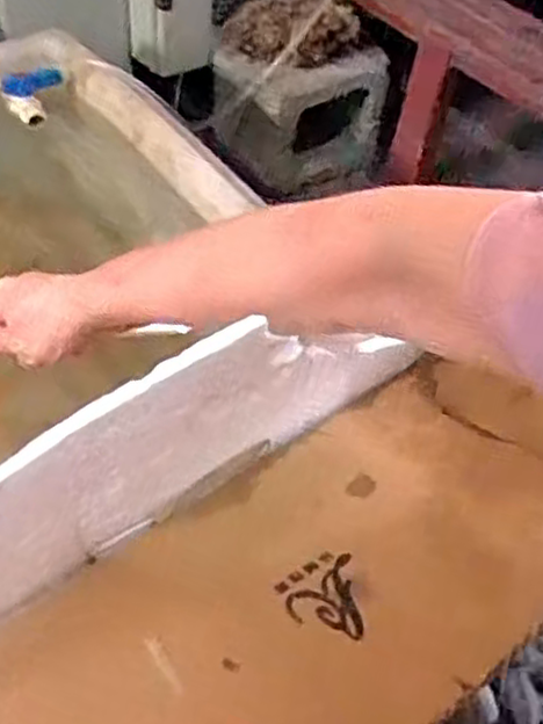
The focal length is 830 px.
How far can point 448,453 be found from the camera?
0.453 meters

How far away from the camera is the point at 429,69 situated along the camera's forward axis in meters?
1.179

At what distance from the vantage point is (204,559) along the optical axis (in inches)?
17.06

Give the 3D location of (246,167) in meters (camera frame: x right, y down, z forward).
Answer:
(-0.042, -0.326, 1.357)

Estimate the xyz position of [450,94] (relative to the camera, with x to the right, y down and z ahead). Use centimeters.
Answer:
(27.2, -40.9, 123.7)

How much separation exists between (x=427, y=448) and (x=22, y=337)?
0.274m

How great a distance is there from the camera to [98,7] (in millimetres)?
1182

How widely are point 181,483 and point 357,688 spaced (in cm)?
15.2

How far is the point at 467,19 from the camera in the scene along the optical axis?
1143 mm

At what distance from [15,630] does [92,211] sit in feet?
2.408

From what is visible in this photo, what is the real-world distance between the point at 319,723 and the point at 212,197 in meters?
0.649

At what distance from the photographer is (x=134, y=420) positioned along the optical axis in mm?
384

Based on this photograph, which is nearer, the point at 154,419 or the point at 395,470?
the point at 154,419

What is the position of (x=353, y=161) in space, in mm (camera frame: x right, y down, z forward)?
(134, -333, 1348)

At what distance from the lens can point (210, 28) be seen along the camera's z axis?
1205 millimetres

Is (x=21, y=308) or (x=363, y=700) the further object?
(x=21, y=308)

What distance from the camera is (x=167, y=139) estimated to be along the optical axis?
3.153 feet

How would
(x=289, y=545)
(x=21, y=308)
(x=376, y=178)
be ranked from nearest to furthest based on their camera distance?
1. (x=289, y=545)
2. (x=21, y=308)
3. (x=376, y=178)

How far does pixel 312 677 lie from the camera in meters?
0.360

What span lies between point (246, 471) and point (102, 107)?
0.707 metres

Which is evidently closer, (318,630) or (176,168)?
(318,630)

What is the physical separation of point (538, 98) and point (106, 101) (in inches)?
21.40

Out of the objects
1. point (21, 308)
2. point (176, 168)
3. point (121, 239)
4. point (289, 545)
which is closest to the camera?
point (289, 545)
